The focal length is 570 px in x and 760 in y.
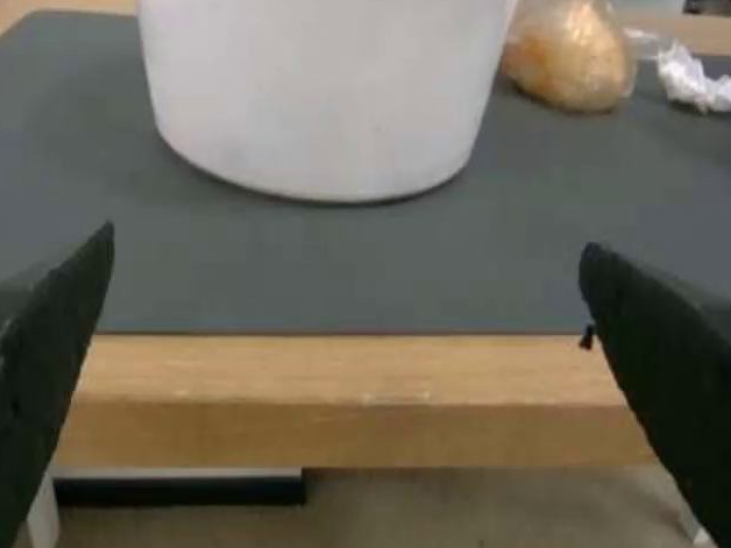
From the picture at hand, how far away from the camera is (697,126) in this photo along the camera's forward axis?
17.17 inches

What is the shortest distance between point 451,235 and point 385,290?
0.174 ft

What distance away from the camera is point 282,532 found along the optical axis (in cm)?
109.5

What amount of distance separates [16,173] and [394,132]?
0.596 ft

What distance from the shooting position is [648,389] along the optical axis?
0.350 feet

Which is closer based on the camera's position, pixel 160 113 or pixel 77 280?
pixel 77 280

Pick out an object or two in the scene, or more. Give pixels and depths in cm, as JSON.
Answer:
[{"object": "bowl", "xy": [325, 55], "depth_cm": 23.2}]

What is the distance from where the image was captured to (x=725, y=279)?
0.275 m

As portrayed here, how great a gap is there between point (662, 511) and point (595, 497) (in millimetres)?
144

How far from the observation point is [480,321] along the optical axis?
0.226 metres

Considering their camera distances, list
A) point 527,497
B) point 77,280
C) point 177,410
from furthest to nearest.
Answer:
point 527,497 → point 177,410 → point 77,280

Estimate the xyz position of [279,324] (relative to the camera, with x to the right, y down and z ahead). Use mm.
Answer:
(-32, 13, 207)

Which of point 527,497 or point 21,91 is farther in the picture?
point 527,497

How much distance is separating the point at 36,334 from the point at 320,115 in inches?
6.89

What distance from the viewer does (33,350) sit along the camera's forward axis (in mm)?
82

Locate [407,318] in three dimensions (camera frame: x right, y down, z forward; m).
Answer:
(0.015, 0.012, 0.222)

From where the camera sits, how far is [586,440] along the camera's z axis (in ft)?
0.700

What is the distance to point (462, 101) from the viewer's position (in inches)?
11.07
